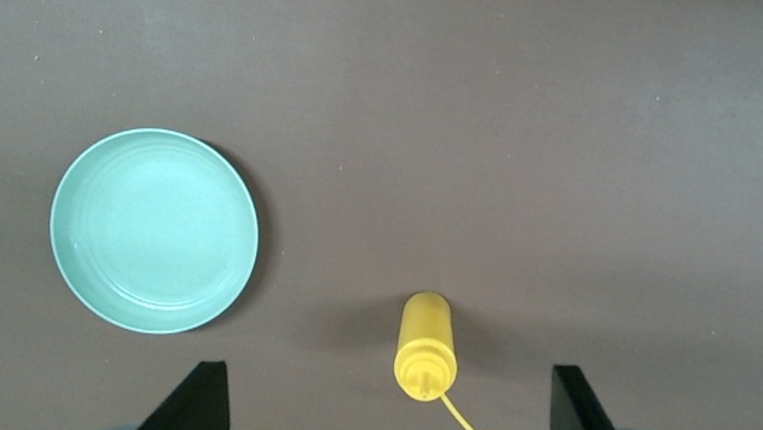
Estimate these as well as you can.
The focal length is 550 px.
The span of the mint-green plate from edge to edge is 0.20 metres.
